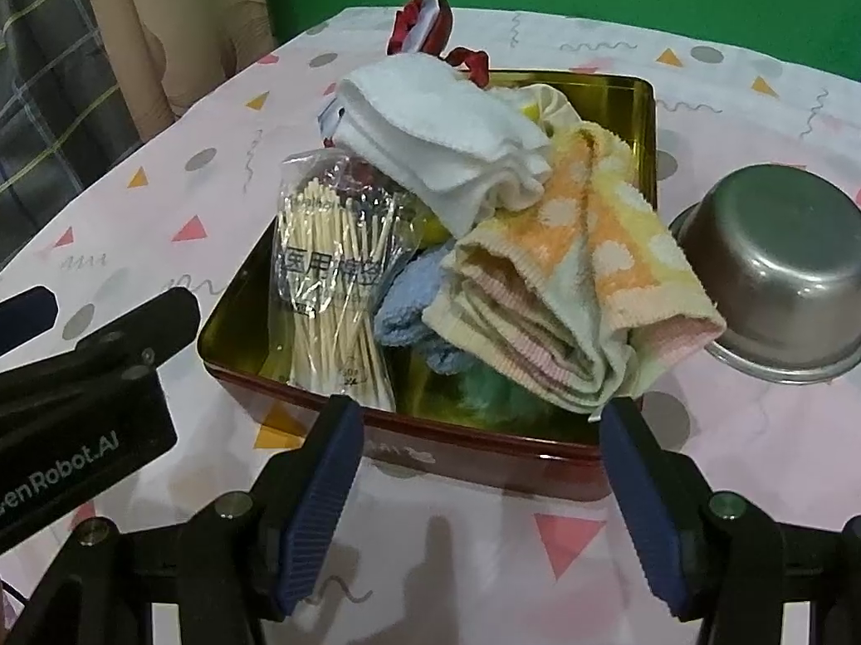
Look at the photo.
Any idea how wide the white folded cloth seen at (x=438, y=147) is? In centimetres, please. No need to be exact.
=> 5 centimetres
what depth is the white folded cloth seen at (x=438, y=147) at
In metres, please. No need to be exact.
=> 0.17 metres
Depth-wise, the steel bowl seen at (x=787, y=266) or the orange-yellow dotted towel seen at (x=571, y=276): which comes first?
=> the orange-yellow dotted towel
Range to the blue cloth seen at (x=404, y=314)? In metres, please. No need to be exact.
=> 0.19 metres
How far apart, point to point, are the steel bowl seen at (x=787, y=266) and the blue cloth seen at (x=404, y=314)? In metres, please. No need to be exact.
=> 0.16 metres
